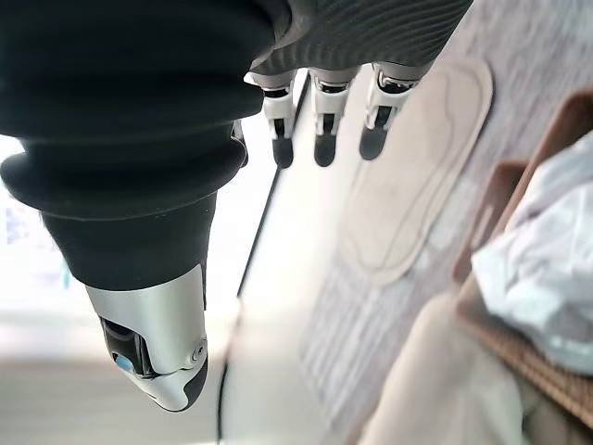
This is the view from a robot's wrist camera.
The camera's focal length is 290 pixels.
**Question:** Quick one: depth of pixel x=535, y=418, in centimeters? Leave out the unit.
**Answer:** 34.7

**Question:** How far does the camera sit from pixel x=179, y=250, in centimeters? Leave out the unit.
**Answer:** 8.0

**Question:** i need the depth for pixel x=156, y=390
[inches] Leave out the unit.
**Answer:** 4.6

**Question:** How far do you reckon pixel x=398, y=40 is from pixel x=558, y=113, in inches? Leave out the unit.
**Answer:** 15.9

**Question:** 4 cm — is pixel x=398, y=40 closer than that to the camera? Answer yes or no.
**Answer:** no

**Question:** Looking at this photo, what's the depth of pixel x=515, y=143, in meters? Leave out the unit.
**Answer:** 0.521

